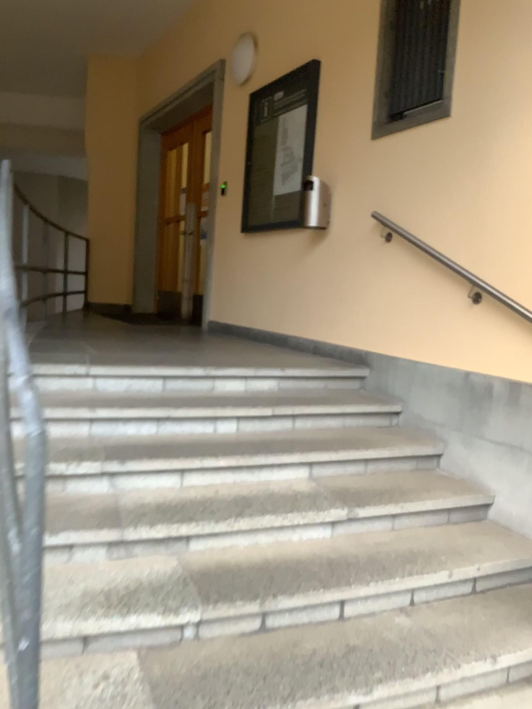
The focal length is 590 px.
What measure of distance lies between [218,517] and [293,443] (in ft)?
2.28

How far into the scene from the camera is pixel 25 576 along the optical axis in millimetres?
1420

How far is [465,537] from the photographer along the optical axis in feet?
8.30

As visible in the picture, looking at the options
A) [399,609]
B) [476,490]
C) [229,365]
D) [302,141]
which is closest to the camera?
[399,609]

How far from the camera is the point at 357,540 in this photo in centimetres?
242

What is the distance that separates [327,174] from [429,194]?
38.4 inches

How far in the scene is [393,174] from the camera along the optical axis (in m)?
3.38

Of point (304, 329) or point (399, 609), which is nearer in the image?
point (399, 609)

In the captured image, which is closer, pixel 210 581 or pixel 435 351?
pixel 210 581

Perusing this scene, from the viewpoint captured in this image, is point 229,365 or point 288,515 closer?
point 288,515

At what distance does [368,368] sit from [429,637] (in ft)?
5.51

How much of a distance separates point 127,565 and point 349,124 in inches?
114

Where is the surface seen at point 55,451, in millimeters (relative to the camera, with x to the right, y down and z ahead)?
(-877, 439, 2488)

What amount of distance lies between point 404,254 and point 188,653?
7.54 feet

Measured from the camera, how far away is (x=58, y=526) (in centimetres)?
211

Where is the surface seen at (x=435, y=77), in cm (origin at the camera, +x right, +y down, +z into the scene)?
(89, -141, 311)

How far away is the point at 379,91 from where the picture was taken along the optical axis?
11.5 feet

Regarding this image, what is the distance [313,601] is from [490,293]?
5.28ft

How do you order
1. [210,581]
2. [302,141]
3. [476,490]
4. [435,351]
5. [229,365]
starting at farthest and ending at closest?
[302,141], [229,365], [435,351], [476,490], [210,581]

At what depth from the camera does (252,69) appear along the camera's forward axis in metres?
4.87

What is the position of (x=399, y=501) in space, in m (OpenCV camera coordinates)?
(0.58, 0.67, 2.59)

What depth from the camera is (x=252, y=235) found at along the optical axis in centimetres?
482

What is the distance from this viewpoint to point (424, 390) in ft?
10.2
